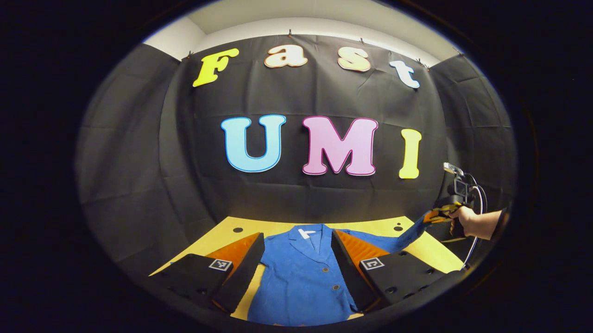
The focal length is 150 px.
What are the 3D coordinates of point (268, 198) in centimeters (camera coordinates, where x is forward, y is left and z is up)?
(77.4, 15.0, -17.0)

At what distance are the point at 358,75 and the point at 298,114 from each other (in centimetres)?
41.3

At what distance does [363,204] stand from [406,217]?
346mm

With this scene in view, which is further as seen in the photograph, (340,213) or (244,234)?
(340,213)

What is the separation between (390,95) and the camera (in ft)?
1.843

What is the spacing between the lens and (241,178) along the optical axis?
761 millimetres

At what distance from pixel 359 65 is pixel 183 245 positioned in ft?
5.396

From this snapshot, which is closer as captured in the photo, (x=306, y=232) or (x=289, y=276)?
(x=289, y=276)

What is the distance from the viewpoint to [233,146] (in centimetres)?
71.8

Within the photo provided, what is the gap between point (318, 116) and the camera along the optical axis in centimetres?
64.2

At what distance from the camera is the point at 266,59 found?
1.908 feet

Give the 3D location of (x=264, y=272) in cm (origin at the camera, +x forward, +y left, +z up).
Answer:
(36.8, 10.5, -37.9)

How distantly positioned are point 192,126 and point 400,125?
119.0cm

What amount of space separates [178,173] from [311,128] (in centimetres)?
85.3

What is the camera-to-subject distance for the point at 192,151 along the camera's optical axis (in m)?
0.755

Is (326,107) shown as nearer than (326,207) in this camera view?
Yes

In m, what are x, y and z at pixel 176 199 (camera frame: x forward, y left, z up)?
(0.697, 0.764, -0.207)

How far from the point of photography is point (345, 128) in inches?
25.21

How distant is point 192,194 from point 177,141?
403mm

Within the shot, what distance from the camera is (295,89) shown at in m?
0.618

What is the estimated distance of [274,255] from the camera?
479 millimetres
